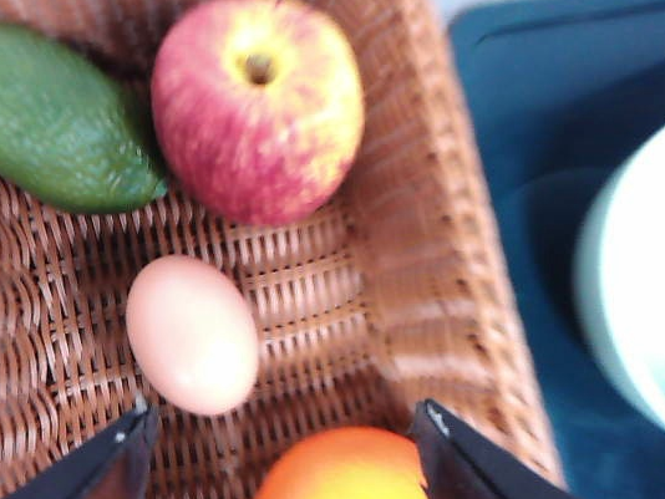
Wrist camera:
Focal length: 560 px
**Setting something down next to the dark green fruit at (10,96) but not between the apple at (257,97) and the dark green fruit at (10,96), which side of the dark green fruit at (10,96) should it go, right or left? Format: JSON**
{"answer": "left"}

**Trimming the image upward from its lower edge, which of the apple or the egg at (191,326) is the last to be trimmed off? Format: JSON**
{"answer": "the apple"}

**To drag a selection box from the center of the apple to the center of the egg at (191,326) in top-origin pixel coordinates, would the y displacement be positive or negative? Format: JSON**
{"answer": "positive"}

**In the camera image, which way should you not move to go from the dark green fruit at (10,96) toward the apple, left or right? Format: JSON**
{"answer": "left"}

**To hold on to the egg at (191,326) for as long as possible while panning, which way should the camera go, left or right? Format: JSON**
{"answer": "left"}

